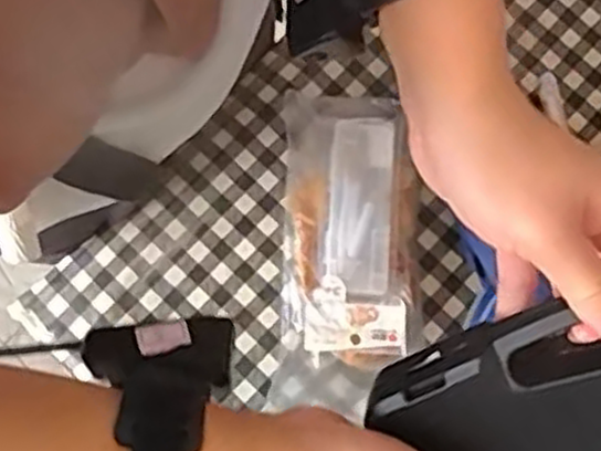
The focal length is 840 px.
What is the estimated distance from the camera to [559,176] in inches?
12.34

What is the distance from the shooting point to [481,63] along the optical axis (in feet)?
1.053

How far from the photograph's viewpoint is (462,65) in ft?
1.051

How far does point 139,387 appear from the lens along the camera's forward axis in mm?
357

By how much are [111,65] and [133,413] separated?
141 millimetres

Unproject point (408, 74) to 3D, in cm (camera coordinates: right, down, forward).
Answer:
(4.2, -5.9, 33.1)

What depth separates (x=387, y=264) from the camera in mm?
601

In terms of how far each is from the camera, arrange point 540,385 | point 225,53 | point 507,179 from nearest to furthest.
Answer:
point 507,179
point 540,385
point 225,53

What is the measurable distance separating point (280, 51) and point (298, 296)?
200mm

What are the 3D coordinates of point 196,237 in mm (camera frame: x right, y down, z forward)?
(-78, 9, 630)

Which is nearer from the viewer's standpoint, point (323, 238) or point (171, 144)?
point (171, 144)

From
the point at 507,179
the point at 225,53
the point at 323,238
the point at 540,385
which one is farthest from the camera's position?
the point at 323,238

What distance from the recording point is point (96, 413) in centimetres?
34.2

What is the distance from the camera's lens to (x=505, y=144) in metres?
0.315

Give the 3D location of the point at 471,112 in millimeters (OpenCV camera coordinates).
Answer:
(64, -42, 318)

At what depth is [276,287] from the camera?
0.629 metres

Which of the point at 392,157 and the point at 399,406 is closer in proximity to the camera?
the point at 399,406

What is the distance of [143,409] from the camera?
0.348 m

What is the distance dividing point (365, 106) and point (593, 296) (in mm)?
342

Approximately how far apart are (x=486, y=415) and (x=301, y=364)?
0.264 m

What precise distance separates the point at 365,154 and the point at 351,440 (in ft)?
0.953
